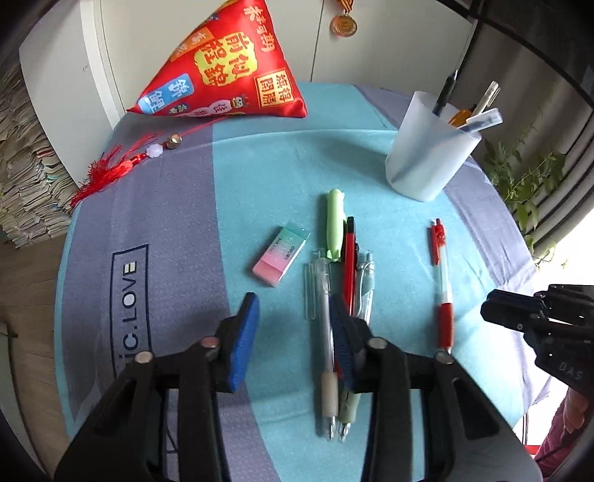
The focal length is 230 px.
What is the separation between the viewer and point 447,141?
0.147 meters

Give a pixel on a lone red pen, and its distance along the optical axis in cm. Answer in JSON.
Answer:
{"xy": [445, 289], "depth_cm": 16.7}

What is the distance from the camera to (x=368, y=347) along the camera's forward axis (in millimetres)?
77

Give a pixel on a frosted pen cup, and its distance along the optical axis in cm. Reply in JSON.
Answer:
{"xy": [430, 156], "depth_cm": 16.7}

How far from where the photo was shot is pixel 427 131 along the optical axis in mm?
153

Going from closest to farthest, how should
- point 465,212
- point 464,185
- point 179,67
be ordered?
point 179,67 < point 465,212 < point 464,185

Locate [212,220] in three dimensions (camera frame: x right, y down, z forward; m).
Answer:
(-0.070, -0.017, 0.177)

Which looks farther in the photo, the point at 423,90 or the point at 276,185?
the point at 423,90

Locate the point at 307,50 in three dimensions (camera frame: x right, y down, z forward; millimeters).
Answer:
(23, -484, 423)

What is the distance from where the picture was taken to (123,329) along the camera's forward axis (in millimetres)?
122

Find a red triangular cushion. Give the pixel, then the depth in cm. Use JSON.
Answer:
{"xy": [222, 70], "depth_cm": 17.2}

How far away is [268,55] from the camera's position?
0.606ft

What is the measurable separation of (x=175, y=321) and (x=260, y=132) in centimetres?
21.4

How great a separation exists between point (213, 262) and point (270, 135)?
6.26 inches

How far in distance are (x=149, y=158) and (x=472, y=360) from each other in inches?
15.12

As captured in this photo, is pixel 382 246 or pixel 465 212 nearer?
pixel 382 246

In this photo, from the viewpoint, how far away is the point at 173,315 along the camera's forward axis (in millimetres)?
135

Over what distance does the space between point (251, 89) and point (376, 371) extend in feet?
0.867

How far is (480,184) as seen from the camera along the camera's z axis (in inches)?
10.15

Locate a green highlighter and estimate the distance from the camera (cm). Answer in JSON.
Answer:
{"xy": [334, 230], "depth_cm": 17.3}

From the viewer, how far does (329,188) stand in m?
0.208

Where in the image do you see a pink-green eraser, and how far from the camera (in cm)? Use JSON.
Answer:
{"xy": [280, 255], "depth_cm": 15.8}
